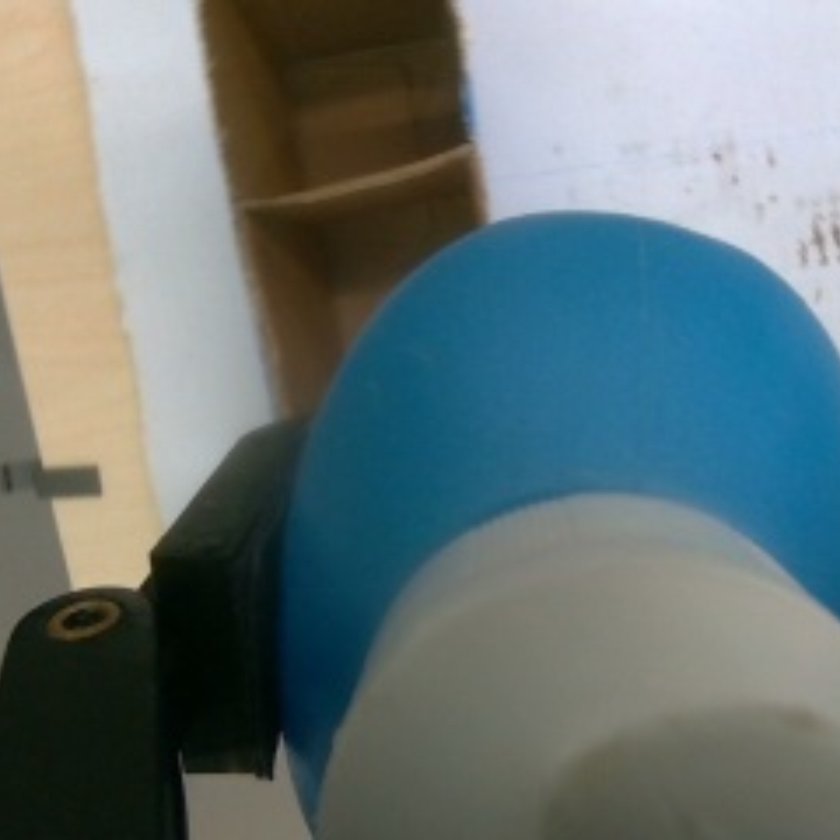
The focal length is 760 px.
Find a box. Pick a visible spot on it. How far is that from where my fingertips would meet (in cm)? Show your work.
Where the fingertips would meet: pixel (520, 471), depth ≈ 11.4 cm
Box: pixel (334, 75), depth ≈ 44.3 cm
Ahead = object depth - fingertip depth = 44.3 - 11.4 = 32.9 cm
Right of the fingertips ≈ -8.1 cm
Down from the fingertips ≈ -21.0 cm
Straight-line distance = sqrt(ahead^2 + right^2 + down^2) = sqrt(32.9^2 + (-8.1)^2 + (-21.0)^2) = 39.9 cm
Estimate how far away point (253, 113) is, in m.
0.35
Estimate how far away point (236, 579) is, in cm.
7.5
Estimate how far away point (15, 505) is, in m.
1.23
